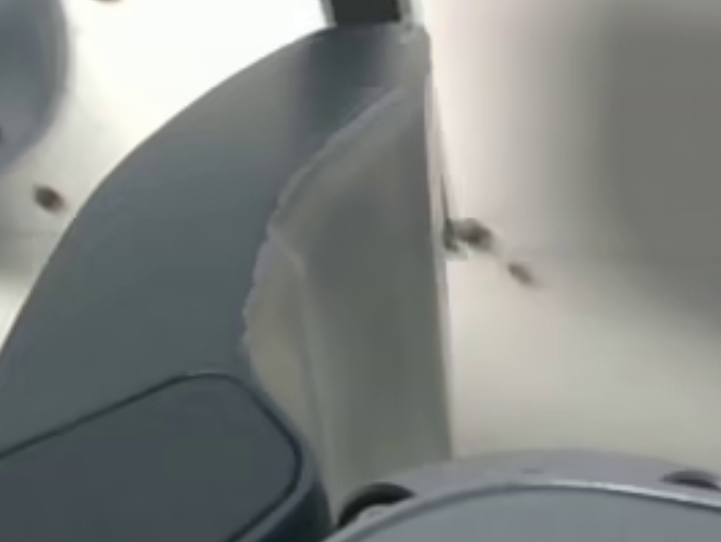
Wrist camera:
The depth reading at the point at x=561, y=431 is 28.6 cm.
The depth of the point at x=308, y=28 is 23.0 cm.
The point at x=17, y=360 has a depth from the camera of 8.1 cm.
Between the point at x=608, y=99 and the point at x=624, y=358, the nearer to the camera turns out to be the point at x=608, y=99.
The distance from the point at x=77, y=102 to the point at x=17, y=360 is 19.3 cm.
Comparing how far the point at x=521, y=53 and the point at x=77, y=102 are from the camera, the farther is the point at x=77, y=102.
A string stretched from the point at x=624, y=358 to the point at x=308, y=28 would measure 11.2 cm.
